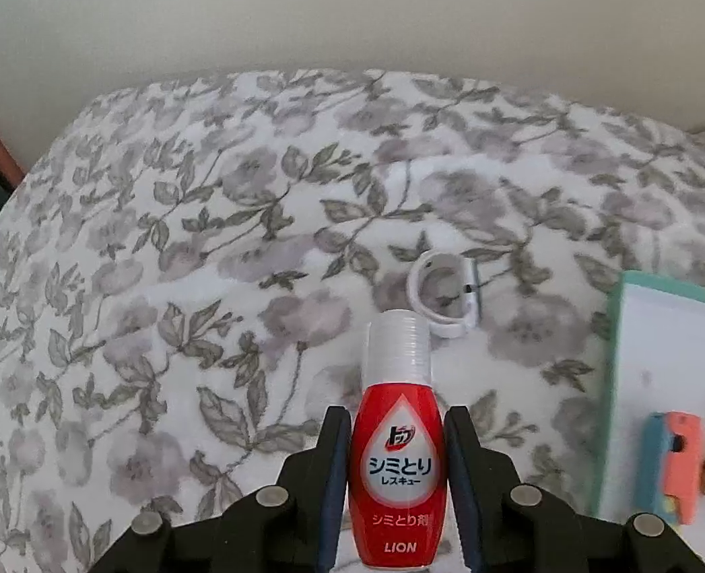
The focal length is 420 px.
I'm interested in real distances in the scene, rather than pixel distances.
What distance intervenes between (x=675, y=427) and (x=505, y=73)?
417 millimetres

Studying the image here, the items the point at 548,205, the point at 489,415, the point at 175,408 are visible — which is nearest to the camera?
the point at 489,415

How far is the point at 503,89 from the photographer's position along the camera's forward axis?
403 mm

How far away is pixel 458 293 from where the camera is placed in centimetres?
28.5

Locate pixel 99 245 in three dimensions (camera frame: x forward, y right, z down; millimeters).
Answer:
(394, -279, -49)

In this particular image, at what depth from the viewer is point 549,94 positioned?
38.9 centimetres

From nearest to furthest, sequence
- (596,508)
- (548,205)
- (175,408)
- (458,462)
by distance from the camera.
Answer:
(458,462), (596,508), (175,408), (548,205)

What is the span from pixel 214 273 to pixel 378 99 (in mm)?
258

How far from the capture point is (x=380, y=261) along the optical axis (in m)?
0.311

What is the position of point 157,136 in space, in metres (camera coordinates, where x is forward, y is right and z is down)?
(0.483, -0.262, -0.201)

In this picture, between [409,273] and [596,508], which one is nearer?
[596,508]

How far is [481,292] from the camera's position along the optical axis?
280 millimetres

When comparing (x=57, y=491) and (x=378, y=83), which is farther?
(x=378, y=83)

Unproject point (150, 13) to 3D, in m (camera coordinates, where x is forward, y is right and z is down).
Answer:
(0.496, -0.331, -0.435)

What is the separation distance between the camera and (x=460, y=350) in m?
0.264

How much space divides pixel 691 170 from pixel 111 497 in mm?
603

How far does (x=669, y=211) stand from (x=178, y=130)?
0.558m

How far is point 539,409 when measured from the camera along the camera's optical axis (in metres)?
0.233

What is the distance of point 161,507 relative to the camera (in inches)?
9.41

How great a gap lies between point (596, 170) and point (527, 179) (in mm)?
74

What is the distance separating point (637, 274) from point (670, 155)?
0.685 ft

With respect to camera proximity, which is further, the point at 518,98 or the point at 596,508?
the point at 518,98

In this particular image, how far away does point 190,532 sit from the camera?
0.069 metres
